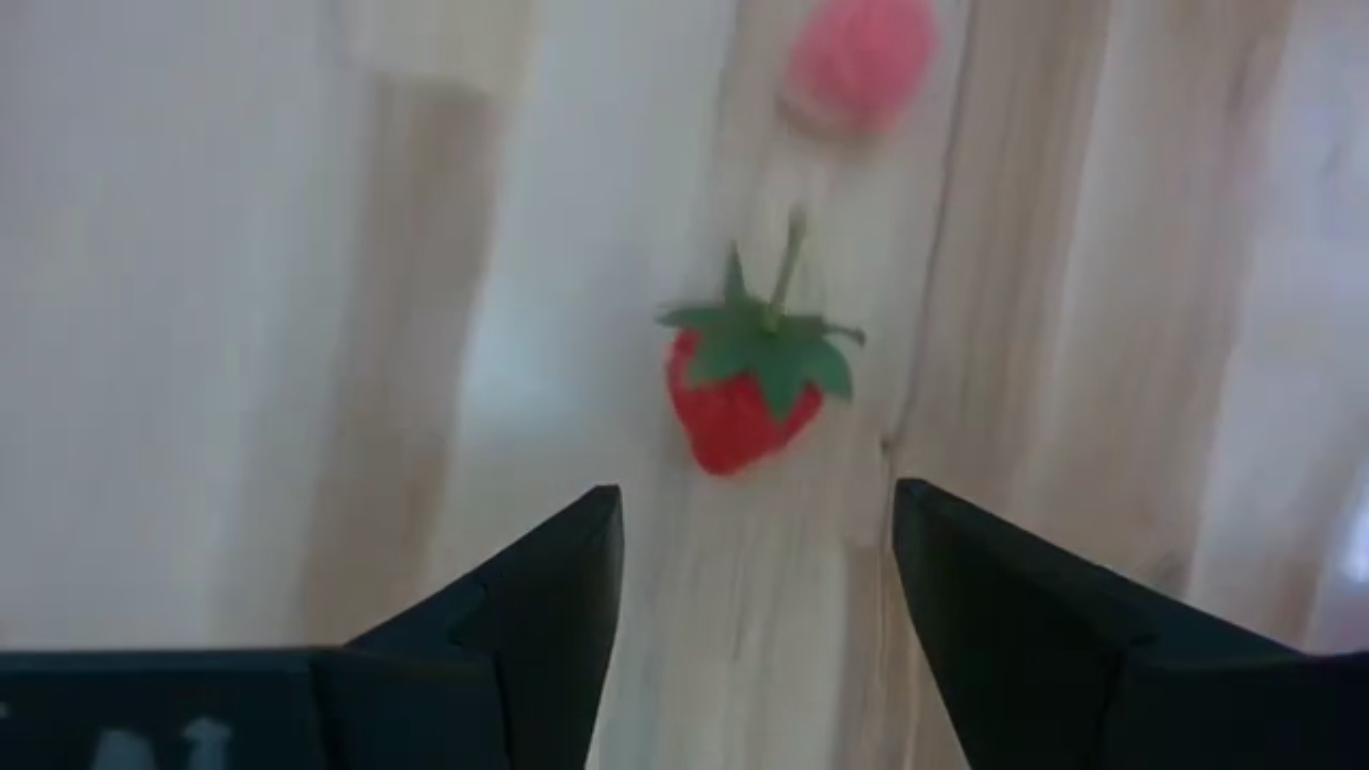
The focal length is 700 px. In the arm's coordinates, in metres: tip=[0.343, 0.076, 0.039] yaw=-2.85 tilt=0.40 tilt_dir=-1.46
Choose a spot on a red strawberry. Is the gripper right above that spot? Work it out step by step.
Red strawberry: at (741, 396)
Going straight down, the gripper lands at: (723, 487)
Gap right in the picture ≈ 0.003 m
Gap up in the picture ≈ 0.019 m
Picture right, in the arm's axes = (cos(yaw), sin(yaw)) = (cos(-2.85), sin(-2.85)) = (-0.958, -0.287)
Picture up, in the arm's axes = (-sin(yaw), cos(yaw)) = (0.287, -0.958)
Move = gap right × picture right + gap up × picture up = 0.003 × (-0.958, -0.287) + 0.019 × (0.287, -0.958) = (0.003, -0.019) m
Goal = tip + move = (0.343, 0.076) + (0.003, -0.019) = (0.346, 0.057) m
Length of the move = √(0.003² + (-0.019)²) = 0.019 m
Lined up (within 0.02 m)? 0.019 < 0.02, so yes
